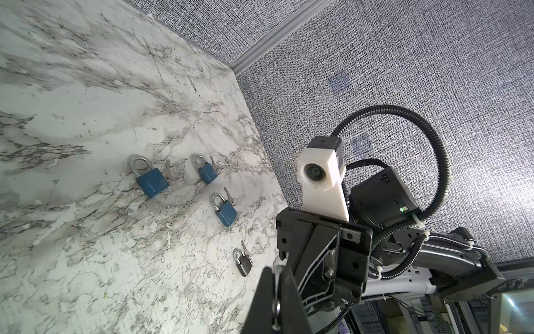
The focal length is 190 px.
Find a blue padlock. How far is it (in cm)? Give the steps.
Pixel: (206, 169)
Opposite edges: (201, 155), (212, 181)
Size in the image = √((212 − 201)² + (181 − 155)²) = 28 px
Actual size ≈ 6.2 cm
Depth = focal length × actual size ÷ size in the image = 190 × 6.2 ÷ 28 = 42.1 cm
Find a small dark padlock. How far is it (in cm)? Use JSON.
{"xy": [242, 255], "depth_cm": 41.9}
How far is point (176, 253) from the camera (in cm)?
29.5
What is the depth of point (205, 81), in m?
0.554
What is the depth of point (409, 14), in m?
0.602
